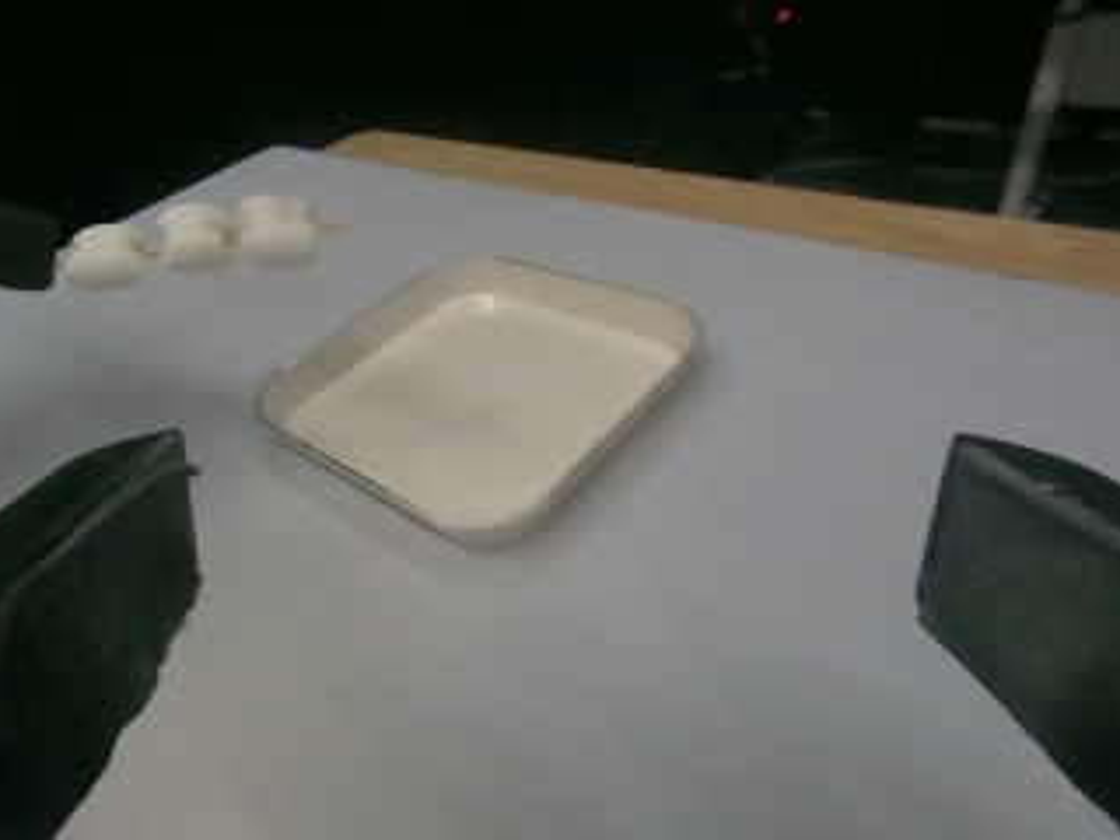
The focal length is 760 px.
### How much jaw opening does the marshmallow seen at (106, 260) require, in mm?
Looks like 23 mm.

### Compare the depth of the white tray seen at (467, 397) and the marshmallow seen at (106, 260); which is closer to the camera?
The marshmallow is nearer.

